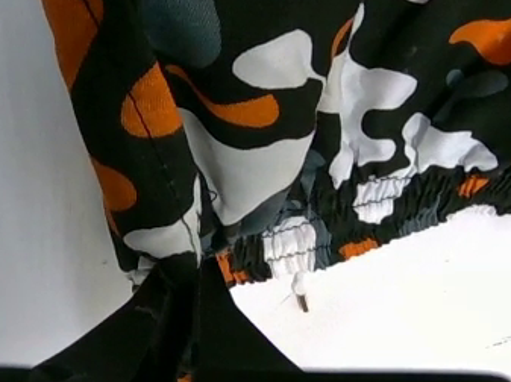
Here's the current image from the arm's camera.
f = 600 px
Input: Which way should I jog the tool to line it up with the fabric at (337,37), left or right?
Output: Right.
Input: The fabric at (337,37): still ahead of the fingertips after they advance 1.1 centimetres in the direction they face?
Output: Yep.
